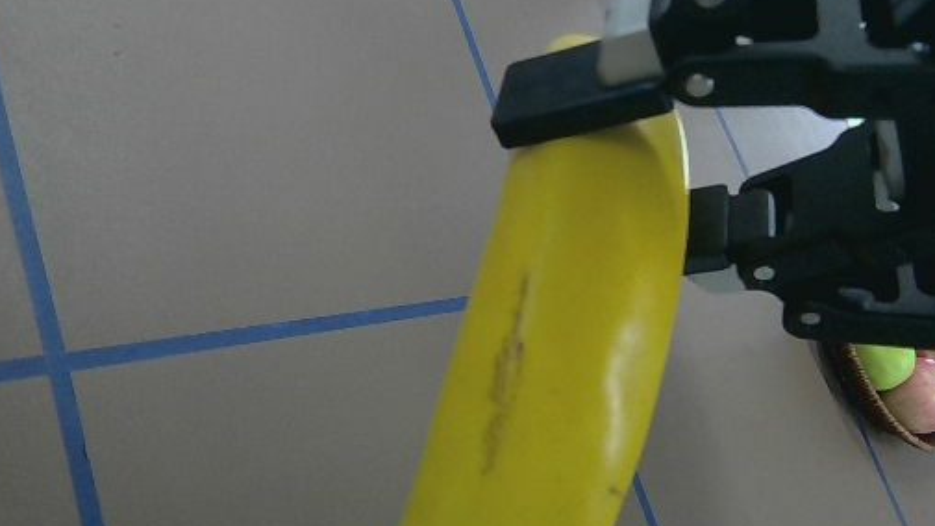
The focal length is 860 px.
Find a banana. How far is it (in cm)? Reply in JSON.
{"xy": [537, 430], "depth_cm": 17.3}
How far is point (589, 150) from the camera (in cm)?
19.7
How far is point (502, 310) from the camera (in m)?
0.184
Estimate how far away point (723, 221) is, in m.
0.237
